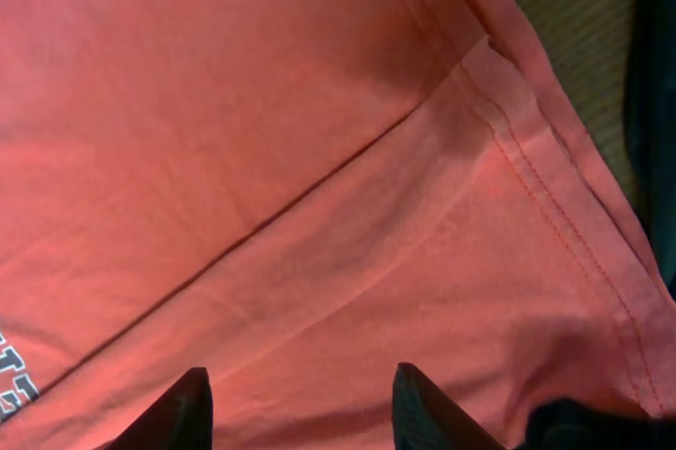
Prompt: wrist cam: the red cloth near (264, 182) above or below the jaws' center line, how far
Report lengths in cm. Format: JSON Use signs: + is down.
Response: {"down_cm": -0.3}

Prompt: What lateral offset do the fingertips have to make up to be aligned with the red cloth, in cm? Format: JSON Use signs: + is right.
Response: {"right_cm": -1.7}

Prompt: How far does the arm still need to advance before the fingertips are even with the red cloth, in cm? Format: JSON
Response: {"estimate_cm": 13.8}

